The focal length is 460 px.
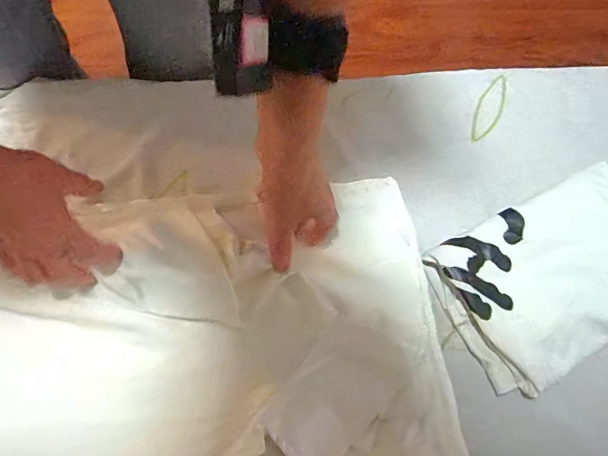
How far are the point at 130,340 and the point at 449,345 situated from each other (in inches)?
10.79

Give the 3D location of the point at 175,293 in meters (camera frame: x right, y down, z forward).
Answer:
(-0.110, 0.055, 0.390)

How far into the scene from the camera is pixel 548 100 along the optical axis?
48.9 centimetres

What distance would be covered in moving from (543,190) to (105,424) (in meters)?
0.44

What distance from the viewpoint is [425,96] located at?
502 millimetres

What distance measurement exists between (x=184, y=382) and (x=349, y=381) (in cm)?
13.6

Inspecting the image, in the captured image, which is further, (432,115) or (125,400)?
(432,115)

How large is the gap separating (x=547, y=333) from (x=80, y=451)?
0.39 metres

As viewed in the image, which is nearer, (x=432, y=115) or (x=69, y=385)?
(x=69, y=385)

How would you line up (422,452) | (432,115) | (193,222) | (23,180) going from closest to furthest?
(23,180)
(422,452)
(193,222)
(432,115)

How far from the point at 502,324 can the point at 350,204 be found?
16.6 centimetres

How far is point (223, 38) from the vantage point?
0.26 m

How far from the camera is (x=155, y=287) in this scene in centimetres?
39.0

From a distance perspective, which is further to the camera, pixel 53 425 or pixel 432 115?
pixel 432 115

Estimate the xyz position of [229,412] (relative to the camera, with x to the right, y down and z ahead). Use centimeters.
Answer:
(-5.9, 14.5, 37.1)

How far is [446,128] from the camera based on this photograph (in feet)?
1.60

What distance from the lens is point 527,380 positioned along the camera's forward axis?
0.37 metres

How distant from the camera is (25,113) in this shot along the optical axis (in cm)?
48.4

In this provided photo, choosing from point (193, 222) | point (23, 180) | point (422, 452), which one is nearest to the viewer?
point (23, 180)

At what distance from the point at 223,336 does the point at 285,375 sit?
5.9 centimetres

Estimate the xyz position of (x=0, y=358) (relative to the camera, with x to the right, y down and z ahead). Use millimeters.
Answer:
(-255, 108, 383)

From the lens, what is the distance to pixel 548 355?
0.38 m

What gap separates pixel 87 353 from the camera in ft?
1.30
